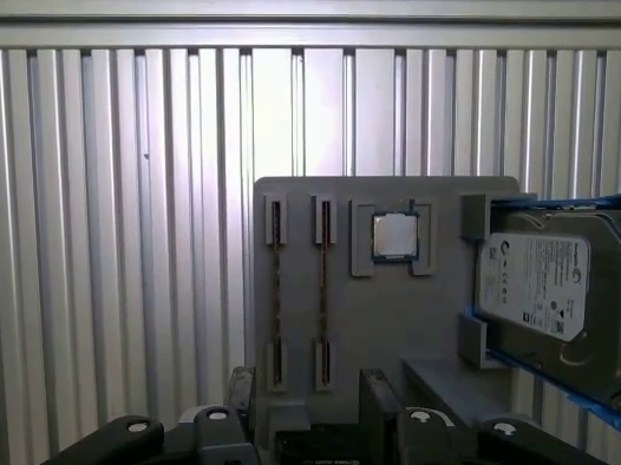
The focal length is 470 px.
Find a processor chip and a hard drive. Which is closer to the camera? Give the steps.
Processor chip: at (396, 237), depth ≈ 34.4 cm
Hard drive: at (544, 300), depth ≈ 27.5 cm
Depths: 27.5 < 34.4
Closer: hard drive
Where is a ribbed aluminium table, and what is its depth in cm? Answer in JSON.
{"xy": [73, 264], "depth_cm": 35.7}
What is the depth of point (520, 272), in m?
0.30
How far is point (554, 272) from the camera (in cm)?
26.7
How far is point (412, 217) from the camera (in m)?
0.34
